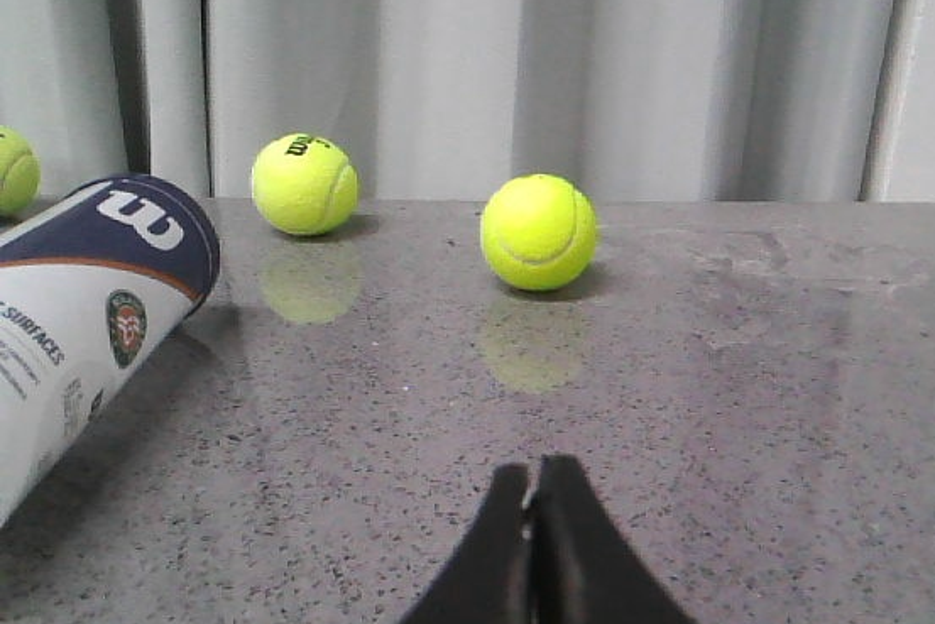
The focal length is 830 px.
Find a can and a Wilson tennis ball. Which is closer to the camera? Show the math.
Can: pixel (103, 273), depth ~ 31.5 cm
Wilson tennis ball: pixel (306, 186), depth ~ 53.4 cm
Comparison: 31.5 < 53.4
Closer: can
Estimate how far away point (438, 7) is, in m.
0.634
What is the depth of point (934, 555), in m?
0.272
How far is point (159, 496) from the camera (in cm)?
28.6
